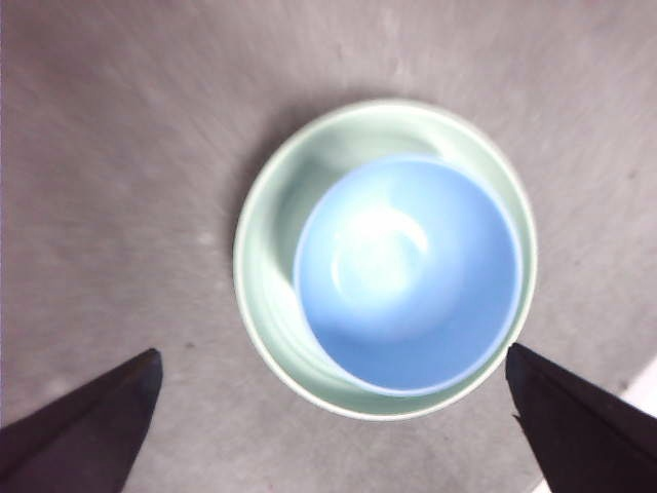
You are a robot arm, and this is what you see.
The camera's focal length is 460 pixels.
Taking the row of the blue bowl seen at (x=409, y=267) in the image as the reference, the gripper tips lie below it.
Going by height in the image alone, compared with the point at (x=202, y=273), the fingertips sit lower.
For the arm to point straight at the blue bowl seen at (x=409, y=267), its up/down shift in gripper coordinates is 55 millimetres down.
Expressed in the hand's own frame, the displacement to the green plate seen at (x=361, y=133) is 16 millimetres right, 35 millimetres up and 204 millimetres forward.
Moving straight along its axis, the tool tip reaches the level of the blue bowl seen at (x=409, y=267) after 191 millimetres.
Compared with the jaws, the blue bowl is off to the right.
